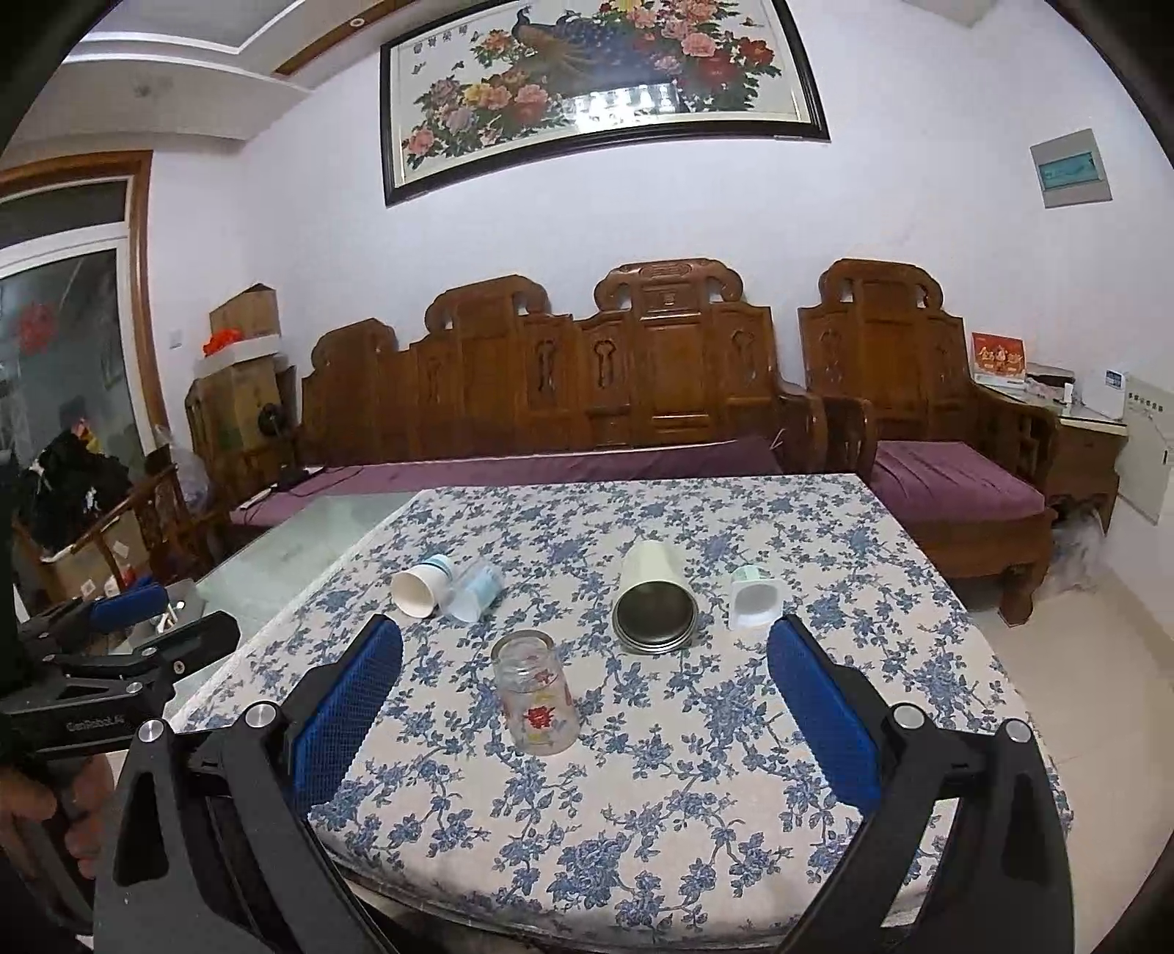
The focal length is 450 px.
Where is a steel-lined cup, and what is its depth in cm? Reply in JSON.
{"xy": [654, 614], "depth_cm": 48.7}
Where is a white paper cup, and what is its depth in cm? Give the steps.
Position in the image: (422, 588)
Edges: (414, 565), (436, 608)
Size in the image = √((436 − 414)² + (608 − 565)²) = 48 px
Physical size ≈ 6.3 cm
Distance from the camera = focal length × physical size / size in the image = 450 × 6.3 / 48 = 59.1 cm
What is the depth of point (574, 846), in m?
0.265
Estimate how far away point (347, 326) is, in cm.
179.0
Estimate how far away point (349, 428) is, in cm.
188.0
